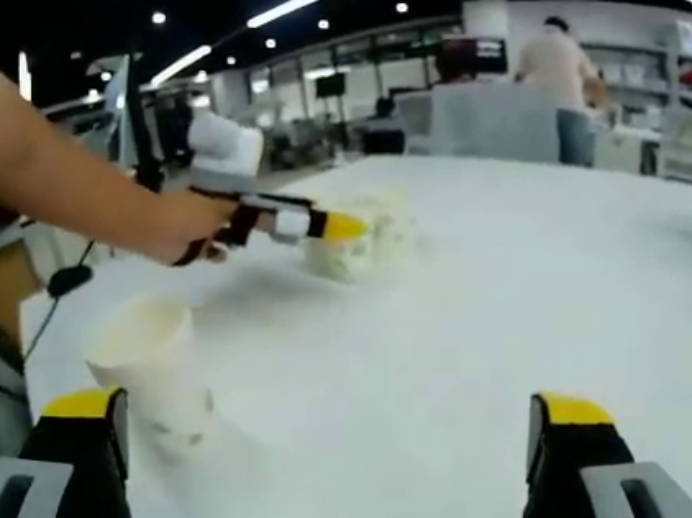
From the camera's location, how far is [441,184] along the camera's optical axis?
783 millimetres

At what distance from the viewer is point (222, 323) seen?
35.0 centimetres

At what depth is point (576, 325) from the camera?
270mm

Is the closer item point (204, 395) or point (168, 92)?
point (204, 395)

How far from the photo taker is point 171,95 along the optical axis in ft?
16.61

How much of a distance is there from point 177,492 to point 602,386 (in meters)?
0.31

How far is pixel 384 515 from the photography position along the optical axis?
0.501 ft

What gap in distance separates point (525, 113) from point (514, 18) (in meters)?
4.47

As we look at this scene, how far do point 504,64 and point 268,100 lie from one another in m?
4.20

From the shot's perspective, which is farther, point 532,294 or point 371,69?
point 371,69

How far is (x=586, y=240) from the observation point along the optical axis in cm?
42.3

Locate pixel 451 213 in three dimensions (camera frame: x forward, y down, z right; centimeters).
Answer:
(58.6, -7.7, 18.6)

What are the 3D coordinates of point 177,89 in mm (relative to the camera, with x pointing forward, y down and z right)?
(5053, -2973, -2920)

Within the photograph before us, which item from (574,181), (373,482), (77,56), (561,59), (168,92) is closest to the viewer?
(373,482)

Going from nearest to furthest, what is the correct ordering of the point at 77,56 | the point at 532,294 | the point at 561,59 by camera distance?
1. the point at 532,294
2. the point at 561,59
3. the point at 77,56

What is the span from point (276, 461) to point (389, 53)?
6322 mm

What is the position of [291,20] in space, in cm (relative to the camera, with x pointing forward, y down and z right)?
(493.9, -412.9, -89.1)

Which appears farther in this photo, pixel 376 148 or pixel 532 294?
pixel 376 148

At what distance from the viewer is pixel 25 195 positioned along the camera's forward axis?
0.18 metres

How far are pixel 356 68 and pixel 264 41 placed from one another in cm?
168.7

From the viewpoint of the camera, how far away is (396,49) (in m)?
5.22

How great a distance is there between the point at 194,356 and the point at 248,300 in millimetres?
211

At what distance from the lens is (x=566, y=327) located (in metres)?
0.27
